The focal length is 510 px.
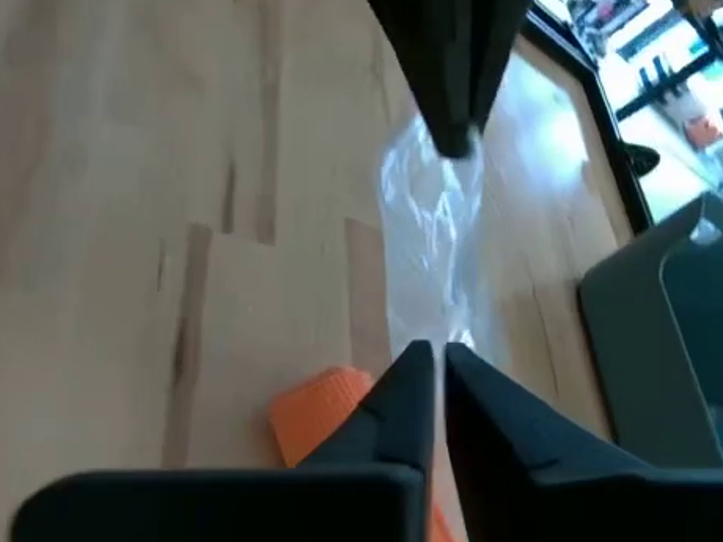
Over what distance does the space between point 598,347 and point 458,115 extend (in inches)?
11.98

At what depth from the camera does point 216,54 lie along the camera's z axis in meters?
0.29

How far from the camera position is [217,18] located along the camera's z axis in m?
0.31

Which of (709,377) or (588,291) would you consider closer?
(588,291)

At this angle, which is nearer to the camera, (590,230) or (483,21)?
(483,21)

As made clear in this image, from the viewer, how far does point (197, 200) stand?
0.25 m

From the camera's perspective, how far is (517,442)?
6.3 centimetres

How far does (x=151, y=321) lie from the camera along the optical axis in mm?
209

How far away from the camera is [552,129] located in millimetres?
545

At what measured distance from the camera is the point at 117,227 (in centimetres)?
21.7

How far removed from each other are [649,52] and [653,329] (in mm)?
3811

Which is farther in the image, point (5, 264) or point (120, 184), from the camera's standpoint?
point (120, 184)

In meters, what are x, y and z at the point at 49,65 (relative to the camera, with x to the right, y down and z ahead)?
(-0.137, -0.090, 0.231)

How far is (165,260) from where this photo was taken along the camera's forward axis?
223mm

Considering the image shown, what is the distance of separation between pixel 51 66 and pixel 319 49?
176 millimetres

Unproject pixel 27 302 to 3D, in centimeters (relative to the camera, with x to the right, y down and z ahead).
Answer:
(-11.8, 1.1, 18.6)

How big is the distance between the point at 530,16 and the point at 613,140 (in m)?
0.18

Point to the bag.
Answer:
(431,324)
